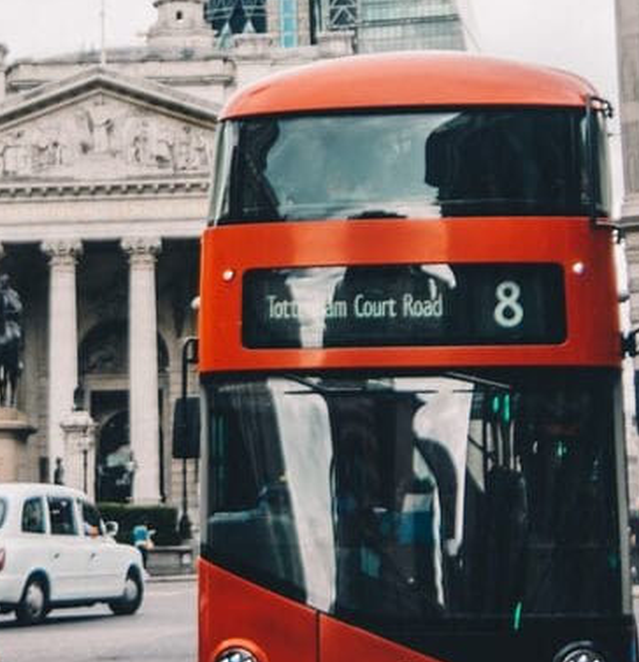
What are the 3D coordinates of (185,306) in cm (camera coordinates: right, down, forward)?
(-552, -101, 7338)

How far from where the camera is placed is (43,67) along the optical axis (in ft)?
242

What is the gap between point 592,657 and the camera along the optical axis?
9316mm

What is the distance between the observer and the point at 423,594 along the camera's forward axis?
940 cm

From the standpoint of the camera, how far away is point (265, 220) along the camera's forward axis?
9.95 m

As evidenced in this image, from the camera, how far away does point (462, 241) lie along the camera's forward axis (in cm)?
966

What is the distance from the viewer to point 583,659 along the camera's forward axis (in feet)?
30.6

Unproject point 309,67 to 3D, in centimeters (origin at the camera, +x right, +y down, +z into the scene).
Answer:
(-6, -160, 1079)

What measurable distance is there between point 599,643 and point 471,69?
11.0 feet

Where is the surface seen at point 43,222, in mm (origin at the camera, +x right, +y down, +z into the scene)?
(-10390, -4085, 66855)

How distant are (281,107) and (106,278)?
62.6 meters

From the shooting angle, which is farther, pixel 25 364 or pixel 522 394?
pixel 25 364

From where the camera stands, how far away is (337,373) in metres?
9.56

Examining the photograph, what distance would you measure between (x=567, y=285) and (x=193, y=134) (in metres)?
57.9

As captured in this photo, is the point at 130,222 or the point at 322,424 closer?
the point at 322,424

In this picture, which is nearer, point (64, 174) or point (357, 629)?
point (357, 629)

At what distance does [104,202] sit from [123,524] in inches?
676

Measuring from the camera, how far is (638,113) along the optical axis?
38070 mm

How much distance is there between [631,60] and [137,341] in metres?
31.7

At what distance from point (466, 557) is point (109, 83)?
193 ft

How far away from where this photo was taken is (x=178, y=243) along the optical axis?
6816 cm

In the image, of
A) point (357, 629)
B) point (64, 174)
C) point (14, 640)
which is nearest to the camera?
point (357, 629)

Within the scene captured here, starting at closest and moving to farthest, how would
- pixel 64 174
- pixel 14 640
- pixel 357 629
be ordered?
pixel 357 629 → pixel 14 640 → pixel 64 174
